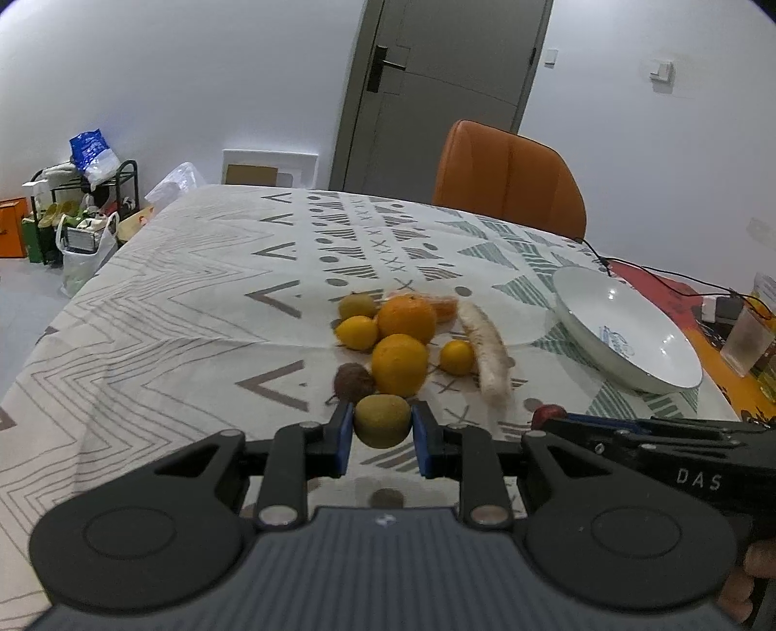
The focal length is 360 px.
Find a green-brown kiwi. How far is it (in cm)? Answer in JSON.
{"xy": [382, 420], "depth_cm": 13.1}
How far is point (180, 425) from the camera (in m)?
0.16
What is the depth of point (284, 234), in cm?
36.4
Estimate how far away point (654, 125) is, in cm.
79.3
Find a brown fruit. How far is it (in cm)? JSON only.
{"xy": [353, 381], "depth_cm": 19.8}
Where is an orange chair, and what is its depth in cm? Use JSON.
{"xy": [509, 177], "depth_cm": 81.8}
